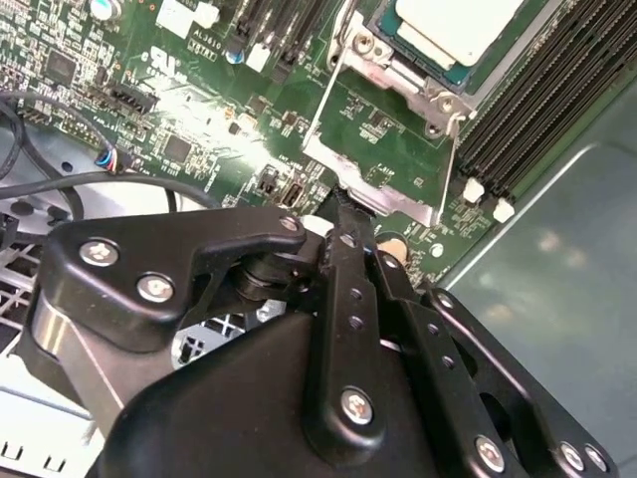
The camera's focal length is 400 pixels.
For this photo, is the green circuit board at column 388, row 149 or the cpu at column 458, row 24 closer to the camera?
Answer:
the cpu
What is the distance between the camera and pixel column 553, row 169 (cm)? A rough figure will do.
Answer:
approximately 19cm
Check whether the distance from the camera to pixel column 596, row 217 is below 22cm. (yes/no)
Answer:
yes
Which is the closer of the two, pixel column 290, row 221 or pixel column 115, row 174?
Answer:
pixel column 290, row 221
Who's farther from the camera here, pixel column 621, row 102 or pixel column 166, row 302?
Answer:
pixel column 621, row 102
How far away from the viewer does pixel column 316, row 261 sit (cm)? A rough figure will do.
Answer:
approximately 12cm
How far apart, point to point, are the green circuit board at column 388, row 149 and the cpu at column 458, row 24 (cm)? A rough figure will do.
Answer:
approximately 6cm
